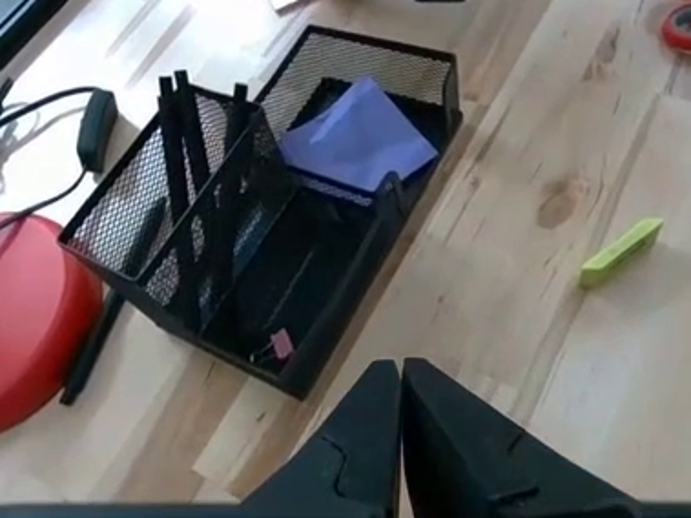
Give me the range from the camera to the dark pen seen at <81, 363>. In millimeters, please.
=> 345 millimeters
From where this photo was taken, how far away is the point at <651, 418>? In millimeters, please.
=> 270 millimeters
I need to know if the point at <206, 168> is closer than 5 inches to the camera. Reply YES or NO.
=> NO
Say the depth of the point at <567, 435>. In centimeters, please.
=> 27.4 centimeters
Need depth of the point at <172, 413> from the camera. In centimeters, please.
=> 32.5 centimeters
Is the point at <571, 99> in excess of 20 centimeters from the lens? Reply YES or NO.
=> YES
